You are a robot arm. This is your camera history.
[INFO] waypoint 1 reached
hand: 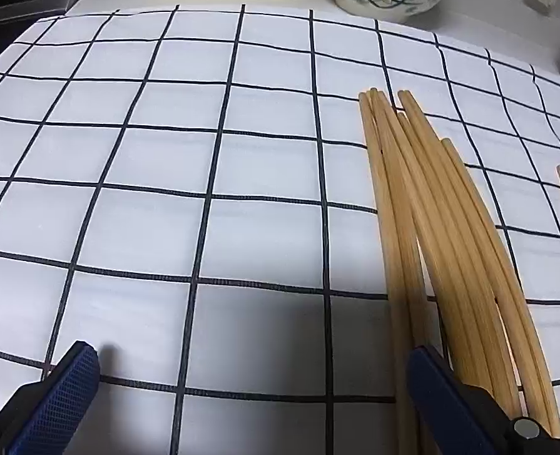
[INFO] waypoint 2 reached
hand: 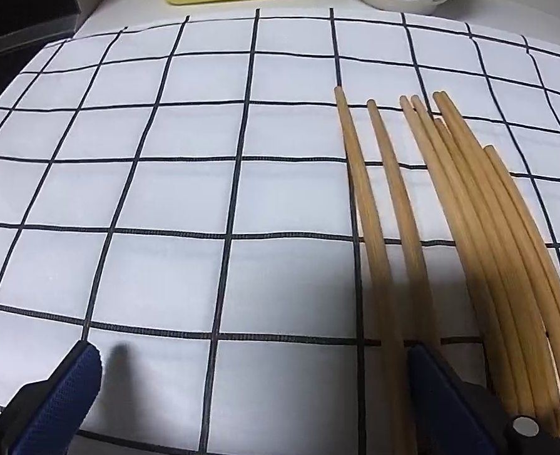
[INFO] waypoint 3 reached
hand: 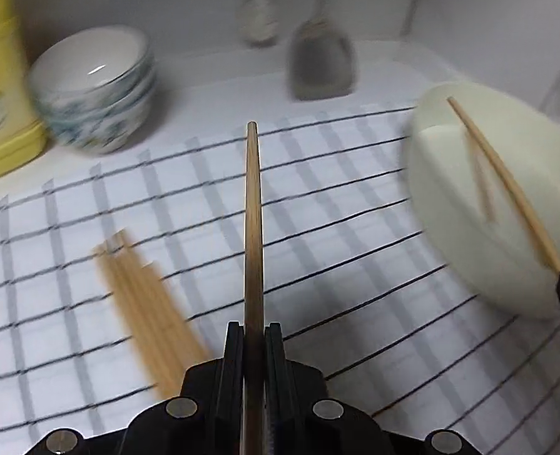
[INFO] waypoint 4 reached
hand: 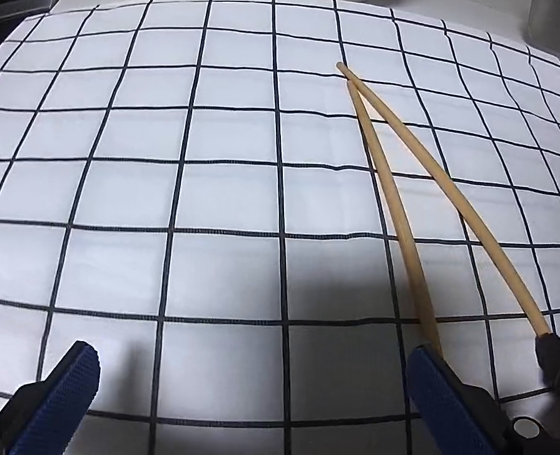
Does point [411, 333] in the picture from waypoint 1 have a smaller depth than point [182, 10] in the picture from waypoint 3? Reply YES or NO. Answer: YES
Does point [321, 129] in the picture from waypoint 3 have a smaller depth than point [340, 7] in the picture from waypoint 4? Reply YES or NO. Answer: NO
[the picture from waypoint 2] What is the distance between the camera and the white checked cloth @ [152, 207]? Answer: 147 millimeters
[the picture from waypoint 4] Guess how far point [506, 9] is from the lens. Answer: 360 millimeters
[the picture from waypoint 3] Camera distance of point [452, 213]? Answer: 278 millimeters
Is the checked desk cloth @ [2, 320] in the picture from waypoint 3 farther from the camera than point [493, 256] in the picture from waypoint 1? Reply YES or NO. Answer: YES
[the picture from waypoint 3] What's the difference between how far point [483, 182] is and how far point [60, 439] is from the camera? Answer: 308 millimeters
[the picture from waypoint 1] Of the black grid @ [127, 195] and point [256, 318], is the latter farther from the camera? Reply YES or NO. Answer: NO
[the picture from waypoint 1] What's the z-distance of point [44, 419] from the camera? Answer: 67 millimeters
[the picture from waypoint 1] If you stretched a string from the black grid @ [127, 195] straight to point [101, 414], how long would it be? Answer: 86 millimeters
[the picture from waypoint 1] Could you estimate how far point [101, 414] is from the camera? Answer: 100 millimeters
